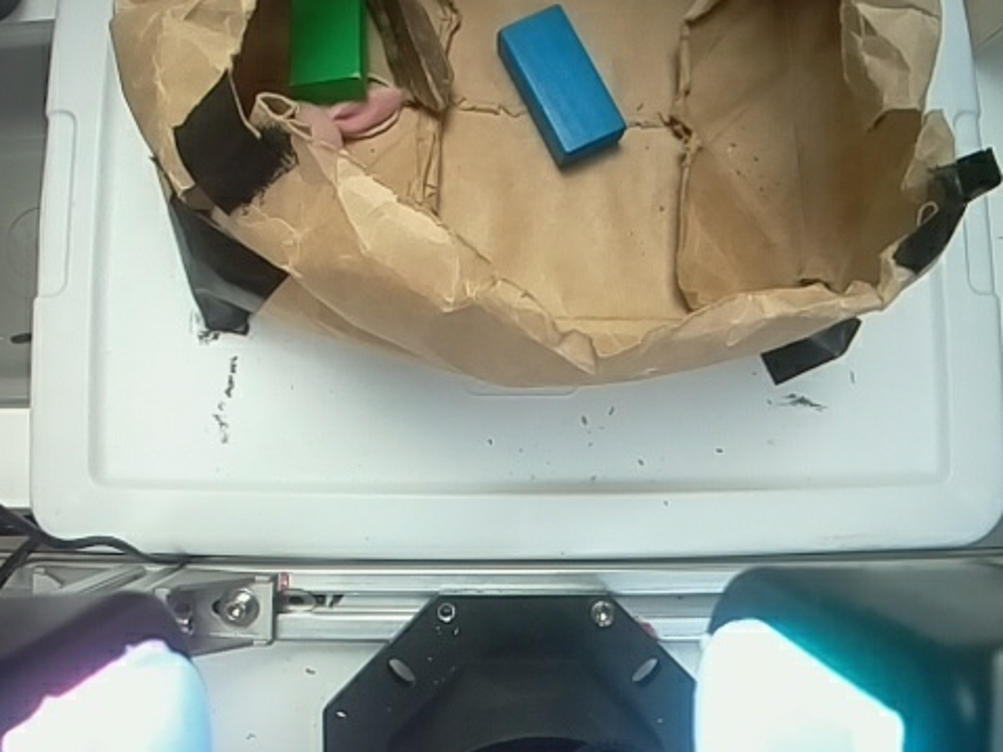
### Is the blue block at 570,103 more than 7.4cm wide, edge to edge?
No.

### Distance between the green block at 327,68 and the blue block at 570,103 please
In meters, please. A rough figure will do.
About 0.10m.

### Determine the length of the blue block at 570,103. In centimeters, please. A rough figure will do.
About 6cm.

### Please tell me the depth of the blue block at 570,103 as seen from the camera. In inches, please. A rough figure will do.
About 11in.

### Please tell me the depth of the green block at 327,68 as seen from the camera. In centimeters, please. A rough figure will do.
About 27cm.

